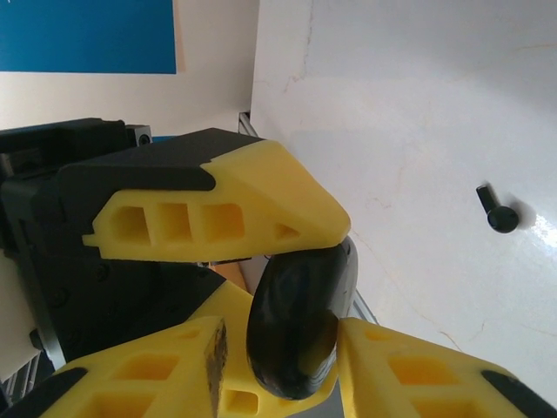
[request] From the camera, how far is the surface at column 292, row 57, in inches?
[reply] 17.4
[request] Report the depth value at the surface at column 460, row 38. Report lengths in inches.
[reply] 8.2
[request] Is the gap between the camera and the surface at column 438, row 374 smaller than 6in?
[reply] yep
[request] Is the surface at column 208, row 310 set back farther from the camera than the surface at column 522, row 72?
[reply] nope
[request] From this vantage point, how far off is the surface at column 320, row 37, in inches?
[reply] 14.5
[request] How far away does the surface at column 247, row 151 sit from the point where this was shot, in inches?
[reply] 3.5
[request] So how far is the surface at column 247, row 151 from the surface at column 460, row 38, in inches?
[reply] 7.6
[request] Judging from the image, how far is the surface at column 208, row 310 from the surface at column 438, row 374, in inches?
[reply] 3.6
